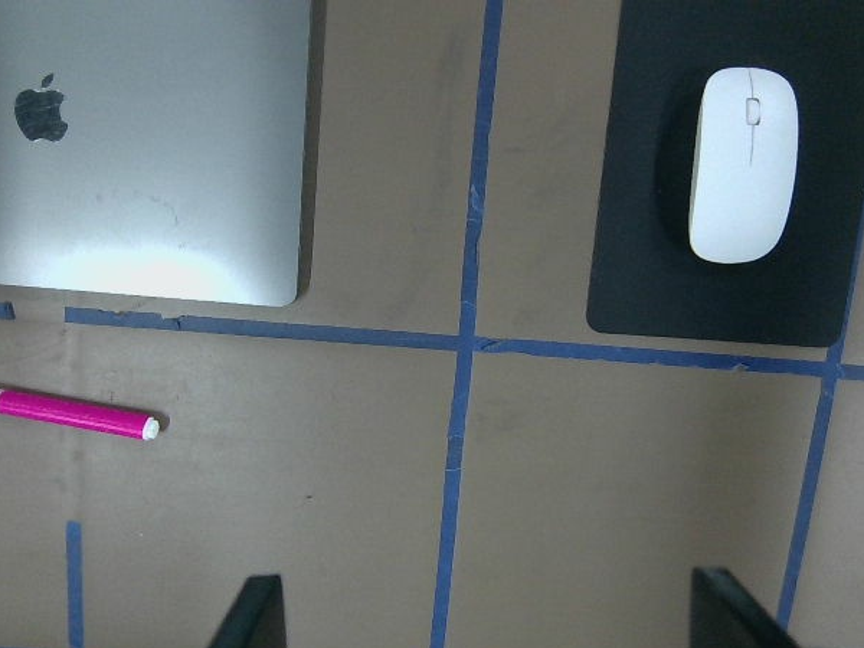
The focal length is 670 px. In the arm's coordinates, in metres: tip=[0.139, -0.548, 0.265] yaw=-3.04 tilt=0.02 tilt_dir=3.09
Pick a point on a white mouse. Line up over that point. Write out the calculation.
White mouse: pixel (745, 150)
Spot straight below the gripper: (445, 388)
Offset right in the picture ≈ 0.173 m
Offset up in the picture ≈ 0.139 m
Picture right, in the arm's axes = (cos(yaw), sin(yaw)) = (cos(-3.04), sin(-3.04)) = (-0.995, -0.101)
Picture up, in the arm's axes = (-sin(yaw), cos(yaw)) = (0.101, -0.995)
Move = offset right * picture right + offset up * picture up = 0.173 * (-0.995, -0.101) + 0.139 * (0.101, -0.995) = (-0.158, -0.156) m
Target = tip + move = (0.139, -0.548) + (-0.158, -0.156) = (-0.019, -0.704) m
Length of the move = sqrt((-0.158)^2 + (-0.156)^2) = 0.222 m
Lined up already (within 0.02 m)? 0.222 >= 0.02, so no
